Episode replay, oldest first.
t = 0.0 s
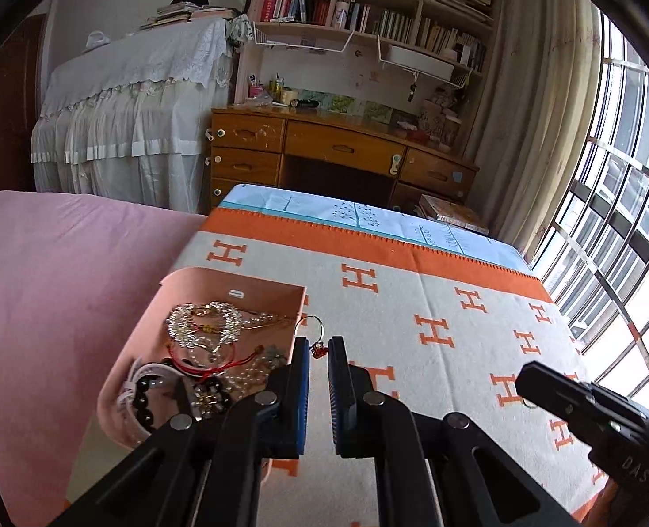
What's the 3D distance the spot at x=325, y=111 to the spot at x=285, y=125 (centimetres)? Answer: 42.3 cm
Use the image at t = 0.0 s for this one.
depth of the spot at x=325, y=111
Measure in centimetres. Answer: 129.8 cm
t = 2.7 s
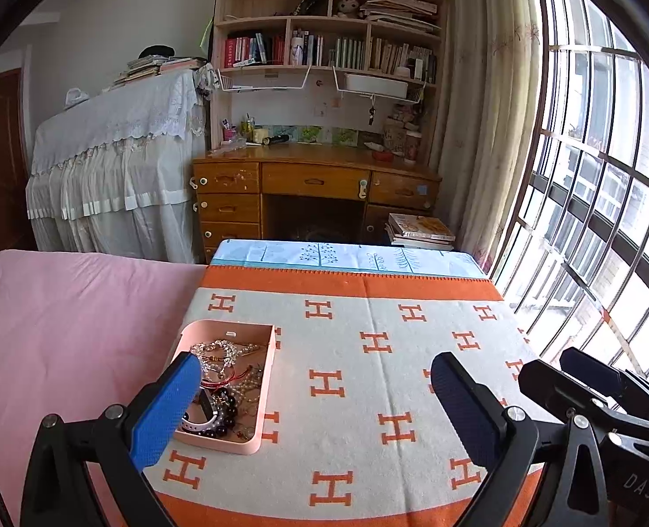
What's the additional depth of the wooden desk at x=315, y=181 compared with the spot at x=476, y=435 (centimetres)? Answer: 112.2 cm
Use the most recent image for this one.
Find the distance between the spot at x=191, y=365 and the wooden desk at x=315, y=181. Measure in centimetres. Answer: 116.5 cm
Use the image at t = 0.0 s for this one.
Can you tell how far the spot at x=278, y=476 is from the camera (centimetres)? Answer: 15.0 cm
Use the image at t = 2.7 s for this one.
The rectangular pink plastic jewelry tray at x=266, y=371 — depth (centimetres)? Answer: 31.3 cm
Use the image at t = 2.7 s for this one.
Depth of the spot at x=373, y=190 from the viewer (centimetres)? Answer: 119.8 cm
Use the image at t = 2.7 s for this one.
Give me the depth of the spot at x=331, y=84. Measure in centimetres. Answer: 136.8 cm
